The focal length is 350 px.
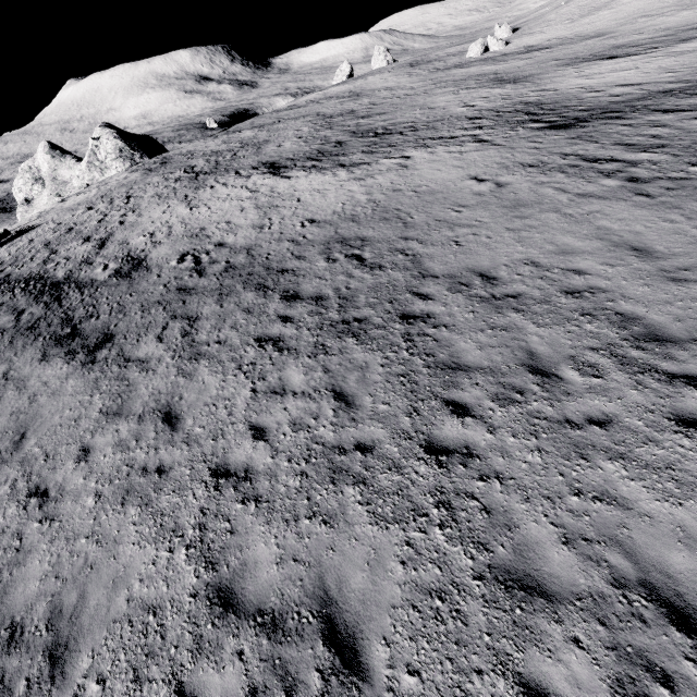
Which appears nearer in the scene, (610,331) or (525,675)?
(525,675)

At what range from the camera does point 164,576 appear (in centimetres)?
547

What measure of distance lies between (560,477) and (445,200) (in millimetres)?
12949

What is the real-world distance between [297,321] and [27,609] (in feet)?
25.2

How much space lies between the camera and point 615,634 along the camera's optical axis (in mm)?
4012

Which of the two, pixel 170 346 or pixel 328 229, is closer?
pixel 170 346

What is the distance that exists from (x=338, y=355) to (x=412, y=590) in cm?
519

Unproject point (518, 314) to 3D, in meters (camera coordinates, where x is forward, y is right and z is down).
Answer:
(8.59, 4.20, -0.85)

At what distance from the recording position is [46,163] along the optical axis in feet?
154

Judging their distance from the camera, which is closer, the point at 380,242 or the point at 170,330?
the point at 170,330

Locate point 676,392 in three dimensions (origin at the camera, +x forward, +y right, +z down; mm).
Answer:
(6168, 5811, 781)

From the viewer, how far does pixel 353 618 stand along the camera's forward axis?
15.1 feet

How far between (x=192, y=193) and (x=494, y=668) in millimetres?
30144

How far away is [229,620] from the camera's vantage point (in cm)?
486

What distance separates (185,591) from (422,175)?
19.6 m

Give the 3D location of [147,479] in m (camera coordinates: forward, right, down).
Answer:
(6.96, -4.01, 2.62)

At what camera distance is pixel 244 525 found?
5855 mm

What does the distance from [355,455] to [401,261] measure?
24.4 ft

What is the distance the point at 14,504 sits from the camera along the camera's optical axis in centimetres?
712

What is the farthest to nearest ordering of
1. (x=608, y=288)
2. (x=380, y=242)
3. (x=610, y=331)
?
(x=380, y=242) > (x=608, y=288) > (x=610, y=331)

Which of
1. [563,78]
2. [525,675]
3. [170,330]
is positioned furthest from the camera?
[563,78]

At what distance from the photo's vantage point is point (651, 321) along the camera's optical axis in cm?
755

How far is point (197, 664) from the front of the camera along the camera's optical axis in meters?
4.55
